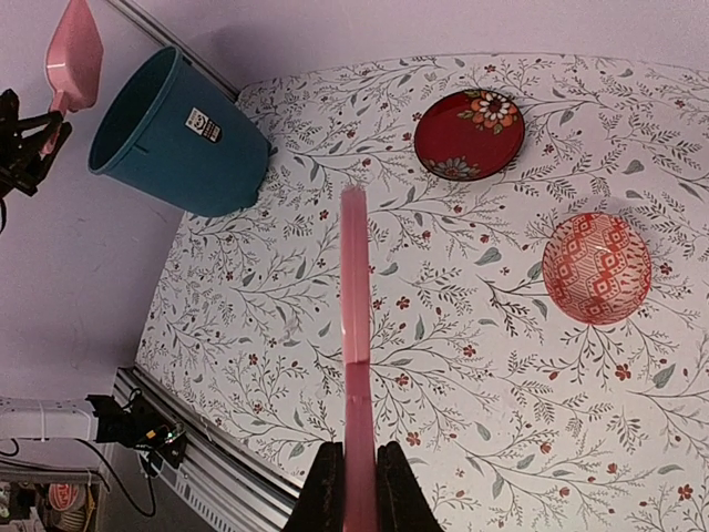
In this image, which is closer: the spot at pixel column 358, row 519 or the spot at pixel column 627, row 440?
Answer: the spot at pixel column 358, row 519
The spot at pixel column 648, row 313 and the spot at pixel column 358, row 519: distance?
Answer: around 40.7cm
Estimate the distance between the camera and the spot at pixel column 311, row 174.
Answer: around 62.2cm
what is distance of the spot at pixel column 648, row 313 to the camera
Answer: around 32.4cm
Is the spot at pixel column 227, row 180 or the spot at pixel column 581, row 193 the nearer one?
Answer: the spot at pixel column 581, row 193
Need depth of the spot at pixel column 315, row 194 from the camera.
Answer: around 60.2cm
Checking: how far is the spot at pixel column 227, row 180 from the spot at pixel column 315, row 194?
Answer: around 14.9cm
